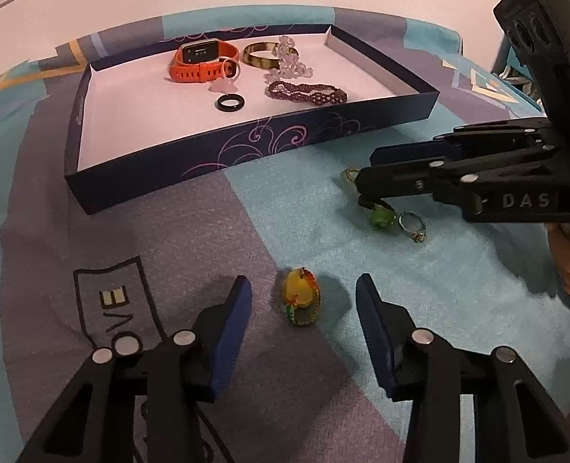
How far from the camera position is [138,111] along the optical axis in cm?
20.2

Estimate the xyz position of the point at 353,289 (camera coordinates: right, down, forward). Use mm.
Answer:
(33, 29, 137)

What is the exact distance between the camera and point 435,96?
216 mm

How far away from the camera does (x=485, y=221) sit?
0.311 ft

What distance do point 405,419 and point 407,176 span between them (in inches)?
4.59

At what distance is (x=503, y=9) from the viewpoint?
0.296 feet

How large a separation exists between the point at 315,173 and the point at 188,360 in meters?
0.138

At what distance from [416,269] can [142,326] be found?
5.55 inches

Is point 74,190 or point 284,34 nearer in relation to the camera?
point 74,190

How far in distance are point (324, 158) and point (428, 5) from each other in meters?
0.521

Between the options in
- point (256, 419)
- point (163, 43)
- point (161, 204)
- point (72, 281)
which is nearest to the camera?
point (256, 419)

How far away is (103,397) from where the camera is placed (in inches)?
2.06

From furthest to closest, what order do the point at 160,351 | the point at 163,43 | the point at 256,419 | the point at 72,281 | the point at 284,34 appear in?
the point at 284,34
the point at 163,43
the point at 72,281
the point at 256,419
the point at 160,351

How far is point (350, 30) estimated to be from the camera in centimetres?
37.2

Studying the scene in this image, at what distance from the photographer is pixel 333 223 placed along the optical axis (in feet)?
0.521

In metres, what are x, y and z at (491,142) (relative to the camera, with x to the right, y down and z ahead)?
(0.128, -0.053, 0.139)

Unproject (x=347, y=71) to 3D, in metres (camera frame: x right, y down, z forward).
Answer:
(0.067, -0.175, 0.277)

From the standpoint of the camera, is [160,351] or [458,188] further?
[458,188]

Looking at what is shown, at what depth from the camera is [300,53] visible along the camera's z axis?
11.48 inches

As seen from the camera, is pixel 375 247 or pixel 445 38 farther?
pixel 445 38

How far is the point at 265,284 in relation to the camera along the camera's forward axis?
0.442 ft

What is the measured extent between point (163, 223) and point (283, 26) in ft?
0.905

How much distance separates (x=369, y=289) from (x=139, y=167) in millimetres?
129
